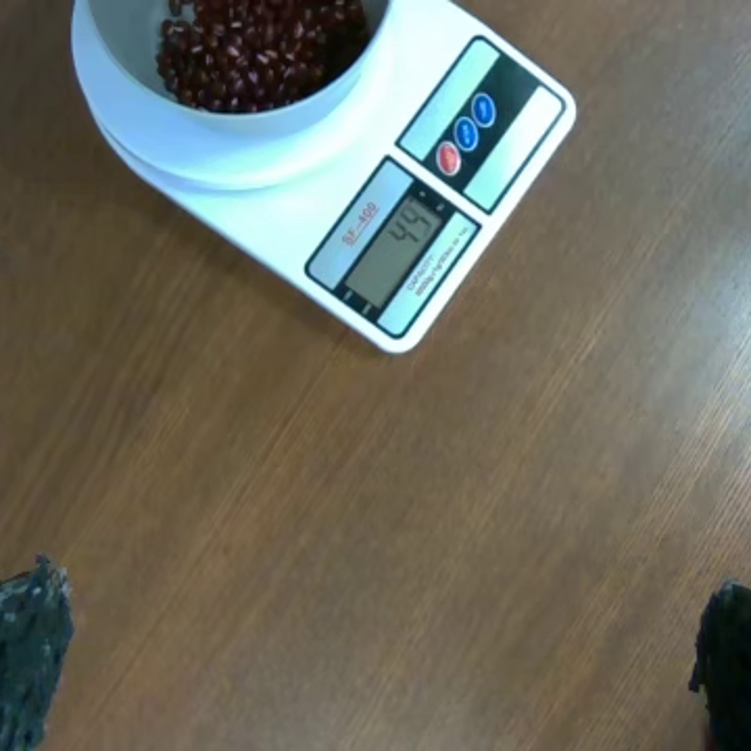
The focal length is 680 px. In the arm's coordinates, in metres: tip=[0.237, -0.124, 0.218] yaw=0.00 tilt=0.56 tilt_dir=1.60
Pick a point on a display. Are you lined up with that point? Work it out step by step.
Display: at (416, 222)
Going straight down, the gripper lands at: (403, 497)
Offset right in the image ≈ 0.006 m
Offset up in the image ≈ 0.128 m
Image right, in the arm's axes = (cos(yaw), sin(yaw)) = (cos(0.00), sin(0.00)) = (1.000, 0.000)
Image up, in the arm's axes = (-sin(yaw), cos(yaw)) = (0.000, 1.000)
Move = offset right · image right + offset up · image up = 0.006 · (1.000, 0.000) + 0.128 · (0.000, 1.000) = (0.006, 0.128) m
New position = tip + move = (0.237, -0.124) + (0.006, 0.128) = (0.243, 0.004) m
Length of the move = √(0.006² + 0.128²) = 0.128 m
Lined up (within 0.02 m)? 0.128 ≥ 0.02, so no
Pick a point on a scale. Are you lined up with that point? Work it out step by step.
Scale: at (364, 199)
Going straight down, the gripper lands at: (403, 497)
Offset right in the image ≈ -0.019 m
Offset up in the image ≈ 0.137 m
Image right, in the arm's axes = (cos(yaw), sin(yaw)) = (cos(0.00), sin(0.00)) = (1.000, 0.000)
Image up, in the arm's axes = (-sin(yaw), cos(yaw)) = (0.000, 1.000)
Move = offset right · image right + offset up · image up = -0.019 · (1.000, 0.000) + 0.137 · (0.000, 1.000) = (-0.019, 0.137) m
New position = tip + move = (0.237, -0.124) + (-0.019, 0.137) = (0.218, 0.013) m
Length of the move = √((-0.019)² + 0.137²) = 0.138 m
Lined up (within 0.02 m)? 0.138 ≥ 0.02, so no
